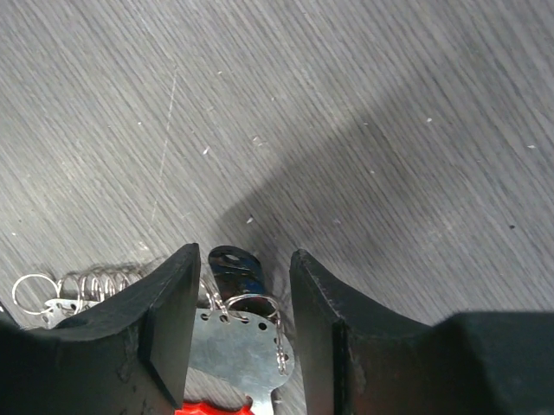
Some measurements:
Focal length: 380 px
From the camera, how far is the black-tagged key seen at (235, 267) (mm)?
157mm

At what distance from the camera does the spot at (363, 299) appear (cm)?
9.4cm

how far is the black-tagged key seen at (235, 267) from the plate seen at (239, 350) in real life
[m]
0.046m

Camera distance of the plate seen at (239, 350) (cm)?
17.5cm

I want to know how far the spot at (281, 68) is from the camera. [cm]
13.9cm

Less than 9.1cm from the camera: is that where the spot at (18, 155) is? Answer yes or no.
no

